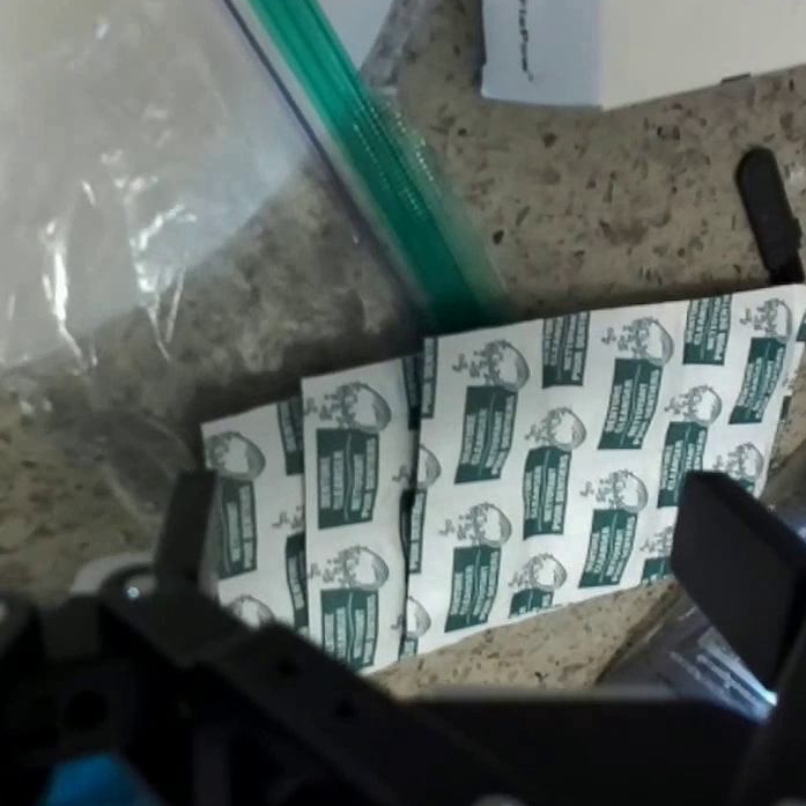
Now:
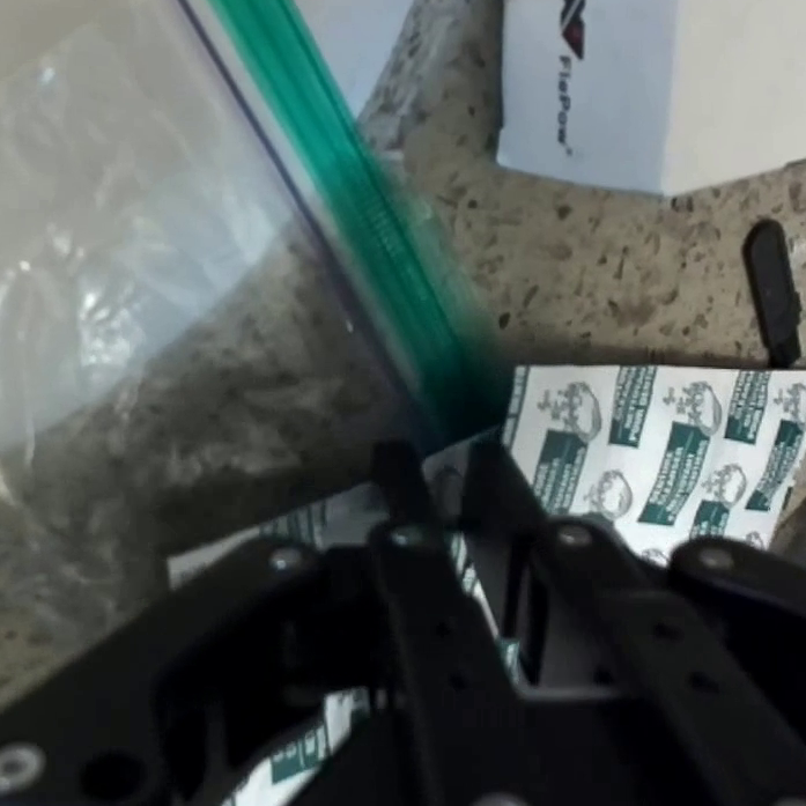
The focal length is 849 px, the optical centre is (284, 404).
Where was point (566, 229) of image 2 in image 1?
[553, 155]
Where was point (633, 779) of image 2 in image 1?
on the gripper
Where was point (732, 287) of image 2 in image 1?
[727, 211]
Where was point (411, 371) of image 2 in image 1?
[410, 279]
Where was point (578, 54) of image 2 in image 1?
out of view
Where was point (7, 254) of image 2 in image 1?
[74, 173]
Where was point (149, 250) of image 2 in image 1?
[184, 171]
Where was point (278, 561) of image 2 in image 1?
on the gripper
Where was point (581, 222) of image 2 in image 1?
[567, 149]
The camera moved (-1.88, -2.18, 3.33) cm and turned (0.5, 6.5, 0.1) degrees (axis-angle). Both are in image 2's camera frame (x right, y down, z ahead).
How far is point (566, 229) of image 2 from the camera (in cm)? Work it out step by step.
In image 1: (553, 155)
Lens distortion: small
Without the rotation = (553, 155) rotated by (-0.5, -6.5, -0.1) degrees = (449, 170)
Parallax in x = 449 - 566 = -117 px
Pixels from centre = 449 - 284 = 165 px
Depth = (focal length · move right - pixels from centre · move ahead) / parallax = (849 · (-1.88) - 165 · 3.33) / (-117) = (-1596.12 - 549.45) / (-117) = -2145.57 / (-117) = 18.3 cm
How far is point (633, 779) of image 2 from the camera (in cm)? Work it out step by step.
In image 1: it moves with the camera, so can't triangulate
Depth ≈ 8.4 cm
